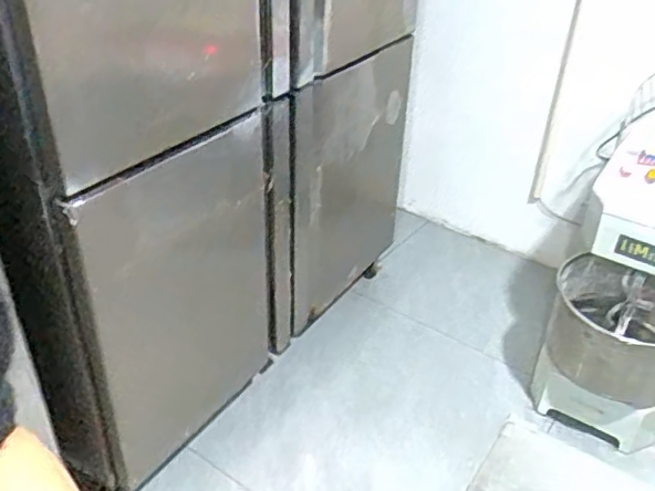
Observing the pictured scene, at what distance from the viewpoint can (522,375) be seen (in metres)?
1.755

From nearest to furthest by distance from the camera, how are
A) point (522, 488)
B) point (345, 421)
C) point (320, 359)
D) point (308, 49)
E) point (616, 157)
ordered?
point (522, 488)
point (616, 157)
point (308, 49)
point (345, 421)
point (320, 359)

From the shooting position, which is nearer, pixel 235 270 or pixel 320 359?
pixel 235 270

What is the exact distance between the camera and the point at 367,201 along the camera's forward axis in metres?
1.835

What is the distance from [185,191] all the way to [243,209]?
0.412ft

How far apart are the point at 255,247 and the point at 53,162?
50.3cm

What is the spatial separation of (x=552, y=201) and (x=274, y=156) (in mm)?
967

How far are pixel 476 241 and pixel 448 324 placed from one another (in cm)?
42.7

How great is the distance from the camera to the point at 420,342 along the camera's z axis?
1956 mm

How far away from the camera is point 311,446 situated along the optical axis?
1.684 meters

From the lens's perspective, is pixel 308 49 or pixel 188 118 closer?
pixel 308 49

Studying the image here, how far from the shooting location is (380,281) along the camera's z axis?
2.233m

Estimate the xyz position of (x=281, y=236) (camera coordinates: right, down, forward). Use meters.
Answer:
(-0.109, -0.022, 1.578)

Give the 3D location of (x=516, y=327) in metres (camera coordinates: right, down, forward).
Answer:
(0.551, 0.241, 1.920)

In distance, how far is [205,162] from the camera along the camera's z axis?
53.47 inches

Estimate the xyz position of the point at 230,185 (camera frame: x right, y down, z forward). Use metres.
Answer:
(-0.202, -0.126, 1.398)

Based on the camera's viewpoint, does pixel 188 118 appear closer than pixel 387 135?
No

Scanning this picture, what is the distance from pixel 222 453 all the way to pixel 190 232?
0.634 metres

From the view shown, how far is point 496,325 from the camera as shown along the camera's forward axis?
76.71 inches

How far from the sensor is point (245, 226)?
1434mm

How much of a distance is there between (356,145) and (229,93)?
1.595ft

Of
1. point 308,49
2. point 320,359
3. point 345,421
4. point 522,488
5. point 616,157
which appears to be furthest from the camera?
point 320,359

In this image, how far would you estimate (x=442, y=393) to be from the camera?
5.824 feet
